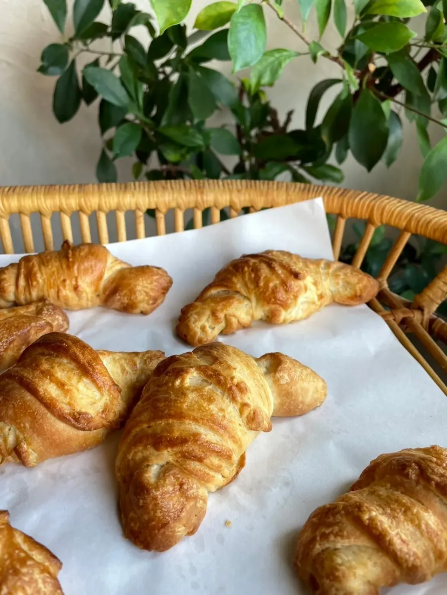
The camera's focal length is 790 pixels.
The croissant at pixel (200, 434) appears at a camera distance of 15.8 inches.
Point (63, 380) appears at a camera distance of 16.5 inches.
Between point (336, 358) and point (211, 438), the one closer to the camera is point (211, 438).
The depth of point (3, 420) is 16.2 inches.
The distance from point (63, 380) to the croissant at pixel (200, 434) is 3.1 inches.
